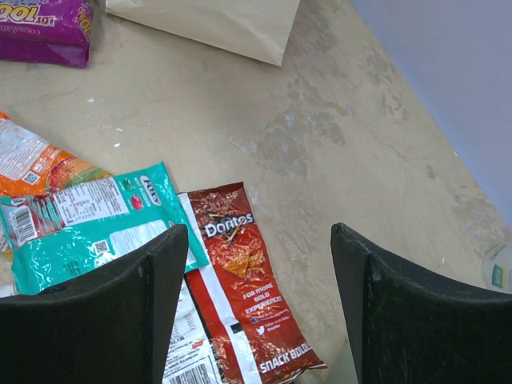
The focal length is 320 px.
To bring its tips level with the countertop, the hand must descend 237 millimeters.
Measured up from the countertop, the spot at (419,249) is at 0 millimeters.
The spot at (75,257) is 61 millimeters above the countertop.
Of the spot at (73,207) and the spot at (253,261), the spot at (73,207) is higher.
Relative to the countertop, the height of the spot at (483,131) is 46 millimeters.
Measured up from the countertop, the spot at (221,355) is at 60 millimeters.
